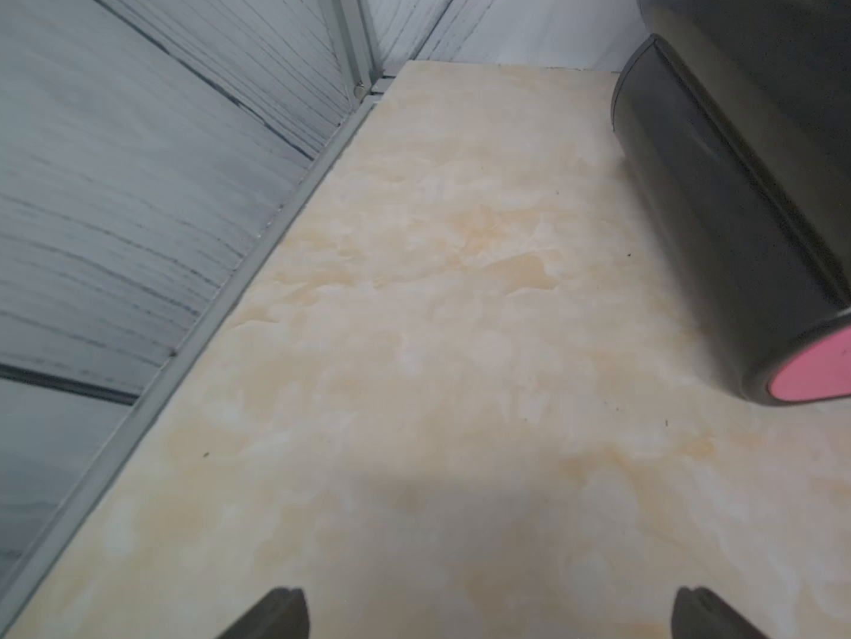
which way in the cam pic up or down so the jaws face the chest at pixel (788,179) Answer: up
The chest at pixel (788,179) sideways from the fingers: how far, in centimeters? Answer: right by 10.3 cm
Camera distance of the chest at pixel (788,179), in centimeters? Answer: 13.1 cm
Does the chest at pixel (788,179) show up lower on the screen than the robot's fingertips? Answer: no
